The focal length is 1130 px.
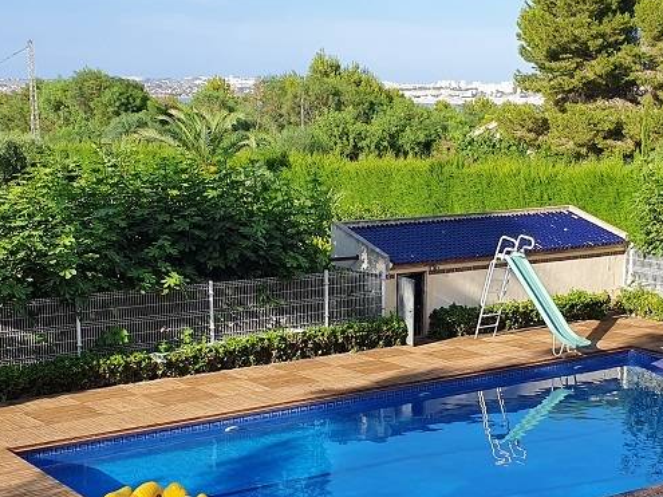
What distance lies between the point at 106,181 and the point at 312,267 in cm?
383

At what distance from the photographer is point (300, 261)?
19.6 metres

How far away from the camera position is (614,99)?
48279mm

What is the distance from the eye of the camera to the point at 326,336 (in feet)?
64.2

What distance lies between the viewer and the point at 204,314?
1848 cm

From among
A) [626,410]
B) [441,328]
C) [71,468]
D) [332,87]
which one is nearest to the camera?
[71,468]

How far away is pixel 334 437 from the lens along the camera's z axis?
52.9 feet

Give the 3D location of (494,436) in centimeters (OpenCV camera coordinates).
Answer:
(240, 275, 1632)

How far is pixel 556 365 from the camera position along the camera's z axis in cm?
1930

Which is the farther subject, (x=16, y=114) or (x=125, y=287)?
(x=16, y=114)

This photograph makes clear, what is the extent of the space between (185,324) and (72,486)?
15.8ft

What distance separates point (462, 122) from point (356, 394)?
1827 inches

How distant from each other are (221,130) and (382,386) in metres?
25.2

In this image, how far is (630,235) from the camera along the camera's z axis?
25.6 meters

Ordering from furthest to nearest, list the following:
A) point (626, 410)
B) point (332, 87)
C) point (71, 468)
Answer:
point (332, 87)
point (626, 410)
point (71, 468)

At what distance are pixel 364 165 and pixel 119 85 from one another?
3943 cm

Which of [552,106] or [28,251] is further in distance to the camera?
[552,106]

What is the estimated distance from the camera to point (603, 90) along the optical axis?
48.3m

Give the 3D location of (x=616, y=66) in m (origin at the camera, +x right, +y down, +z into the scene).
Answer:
(11.78, -7.45, 47.10)

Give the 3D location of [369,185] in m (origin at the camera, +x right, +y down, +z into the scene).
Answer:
(1.15, -1.86, 34.37)

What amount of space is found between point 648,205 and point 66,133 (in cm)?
4268

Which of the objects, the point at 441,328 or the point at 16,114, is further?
the point at 16,114

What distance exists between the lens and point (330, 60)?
2970 inches
